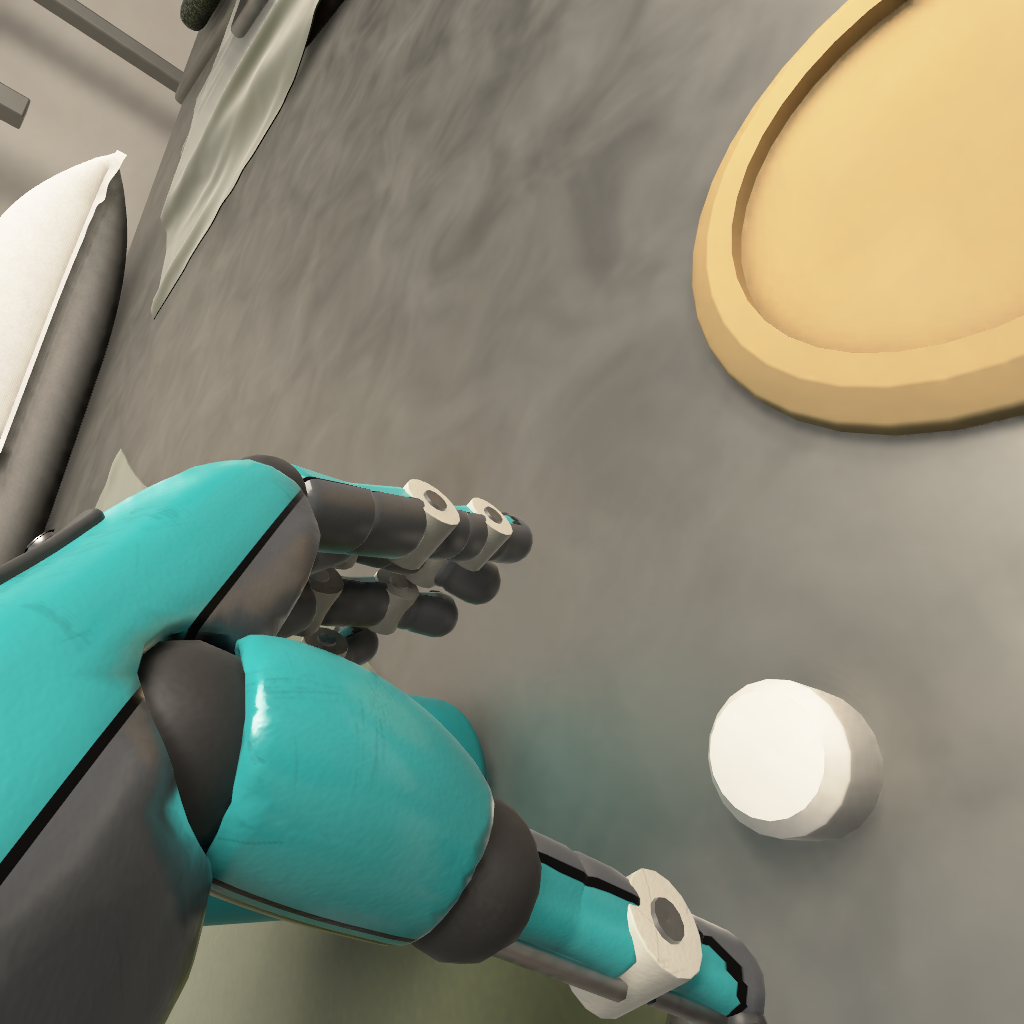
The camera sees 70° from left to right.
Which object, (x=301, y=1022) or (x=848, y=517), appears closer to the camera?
(x=848, y=517)

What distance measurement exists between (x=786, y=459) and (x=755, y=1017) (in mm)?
126

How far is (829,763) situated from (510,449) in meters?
0.158

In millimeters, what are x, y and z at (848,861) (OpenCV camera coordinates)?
(65, 67, 140)

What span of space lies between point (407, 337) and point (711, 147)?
169 mm

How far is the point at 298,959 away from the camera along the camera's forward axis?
260 millimetres

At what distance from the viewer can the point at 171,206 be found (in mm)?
968

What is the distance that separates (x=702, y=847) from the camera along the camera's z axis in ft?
0.532

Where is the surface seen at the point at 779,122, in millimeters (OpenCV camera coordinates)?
(76, -111, 206)

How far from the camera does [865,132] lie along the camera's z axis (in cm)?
18.6

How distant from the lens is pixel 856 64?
7.68 inches

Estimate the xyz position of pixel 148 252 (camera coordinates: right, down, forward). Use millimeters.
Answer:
(-550, -393, 1097)

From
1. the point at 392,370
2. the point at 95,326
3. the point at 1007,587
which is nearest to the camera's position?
the point at 1007,587

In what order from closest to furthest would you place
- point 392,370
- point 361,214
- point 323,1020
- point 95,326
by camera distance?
point 323,1020 < point 392,370 < point 361,214 < point 95,326

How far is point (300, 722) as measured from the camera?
5.5cm

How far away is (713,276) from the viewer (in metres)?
0.203

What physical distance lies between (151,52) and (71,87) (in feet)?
0.751

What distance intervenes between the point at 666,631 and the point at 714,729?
1.60 inches

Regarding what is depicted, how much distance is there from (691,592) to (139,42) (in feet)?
8.069

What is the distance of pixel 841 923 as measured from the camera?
0.137m

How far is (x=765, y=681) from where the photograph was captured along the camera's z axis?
14.7cm

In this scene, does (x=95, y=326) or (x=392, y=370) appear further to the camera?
(x=95, y=326)

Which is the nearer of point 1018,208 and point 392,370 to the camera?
point 1018,208
